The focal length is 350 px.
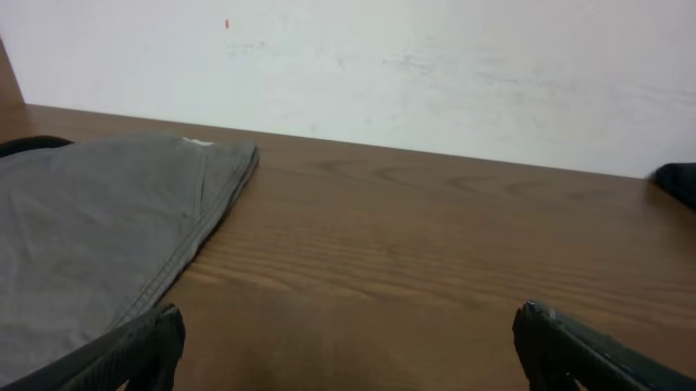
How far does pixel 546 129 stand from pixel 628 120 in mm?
134

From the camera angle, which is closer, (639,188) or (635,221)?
(635,221)

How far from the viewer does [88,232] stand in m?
0.32

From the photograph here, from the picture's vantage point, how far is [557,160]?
632 mm

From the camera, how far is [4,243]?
0.944 feet

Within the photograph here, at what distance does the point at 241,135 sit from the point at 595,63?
57.7 cm

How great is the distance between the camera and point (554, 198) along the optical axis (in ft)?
1.76

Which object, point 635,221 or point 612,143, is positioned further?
point 612,143

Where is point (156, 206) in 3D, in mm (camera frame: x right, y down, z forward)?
(-197, 10, 355)

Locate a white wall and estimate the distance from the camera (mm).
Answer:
(436,65), 552 mm

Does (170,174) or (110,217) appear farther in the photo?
(170,174)

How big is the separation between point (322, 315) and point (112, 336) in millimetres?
242

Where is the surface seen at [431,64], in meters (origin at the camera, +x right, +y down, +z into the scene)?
(0.125, -0.207, 0.551)

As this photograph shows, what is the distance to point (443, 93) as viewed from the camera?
1.888ft

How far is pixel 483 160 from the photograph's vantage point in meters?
0.63

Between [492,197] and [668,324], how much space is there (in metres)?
0.24

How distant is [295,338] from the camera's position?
27.9 cm

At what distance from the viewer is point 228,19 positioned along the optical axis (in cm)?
52.7
